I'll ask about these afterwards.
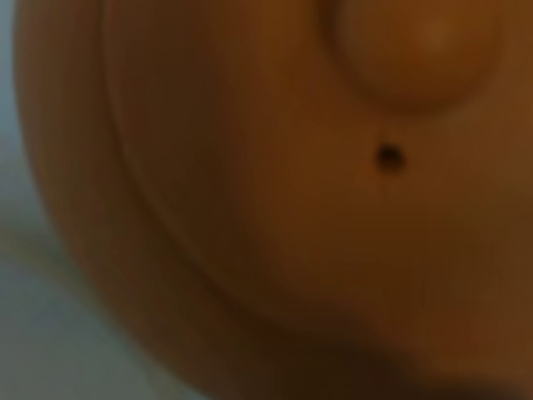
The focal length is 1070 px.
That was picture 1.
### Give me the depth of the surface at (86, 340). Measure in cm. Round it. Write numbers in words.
twenty centimetres

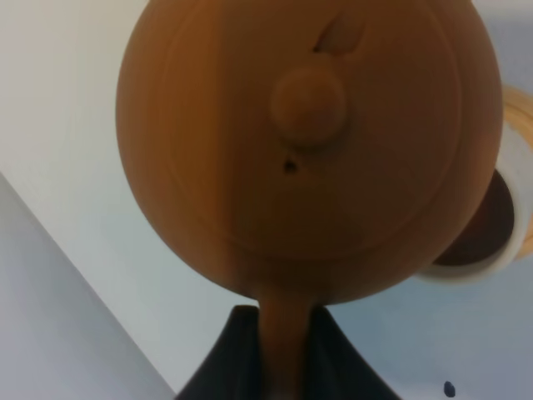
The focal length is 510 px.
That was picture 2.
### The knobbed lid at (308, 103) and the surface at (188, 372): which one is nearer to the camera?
the knobbed lid at (308, 103)

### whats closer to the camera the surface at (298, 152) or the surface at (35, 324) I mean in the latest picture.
the surface at (298, 152)

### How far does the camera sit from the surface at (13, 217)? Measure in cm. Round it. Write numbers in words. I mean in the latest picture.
thirty-nine centimetres

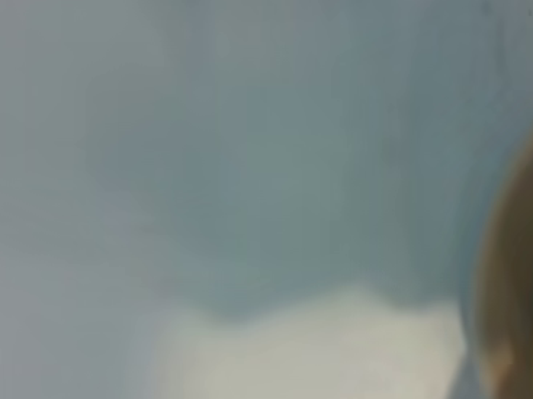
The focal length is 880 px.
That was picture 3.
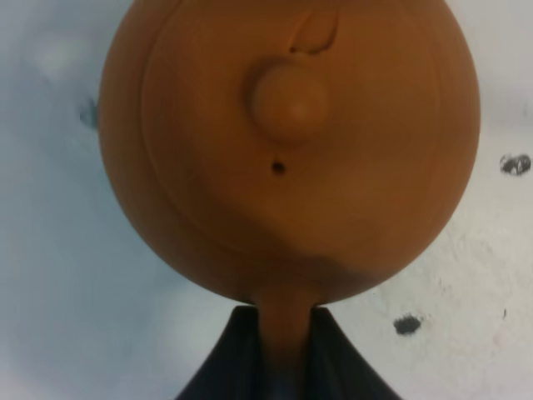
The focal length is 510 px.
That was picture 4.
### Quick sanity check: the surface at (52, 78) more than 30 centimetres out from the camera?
no

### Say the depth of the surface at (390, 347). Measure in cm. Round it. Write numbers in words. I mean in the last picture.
twenty centimetres

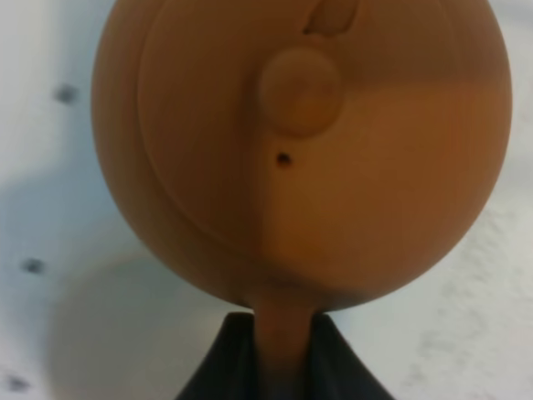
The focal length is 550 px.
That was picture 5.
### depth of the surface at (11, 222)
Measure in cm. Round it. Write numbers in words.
twenty-six centimetres

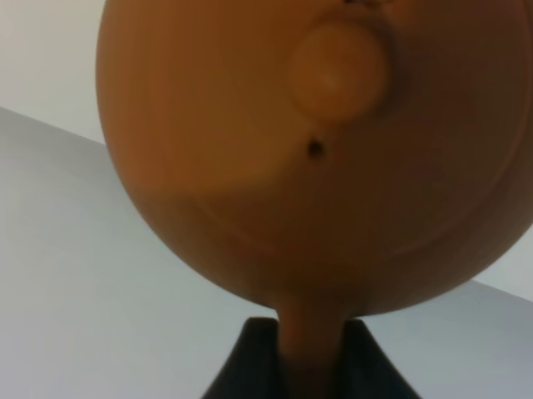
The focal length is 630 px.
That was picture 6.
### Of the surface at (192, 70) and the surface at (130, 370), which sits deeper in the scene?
the surface at (130, 370)

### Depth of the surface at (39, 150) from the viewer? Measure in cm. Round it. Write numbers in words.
forty-seven centimetres

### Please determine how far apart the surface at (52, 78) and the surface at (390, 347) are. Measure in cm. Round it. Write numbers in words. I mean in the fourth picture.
sixteen centimetres

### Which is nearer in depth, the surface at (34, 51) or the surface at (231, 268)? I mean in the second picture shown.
the surface at (231, 268)

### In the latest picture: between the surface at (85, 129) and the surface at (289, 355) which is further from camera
the surface at (85, 129)

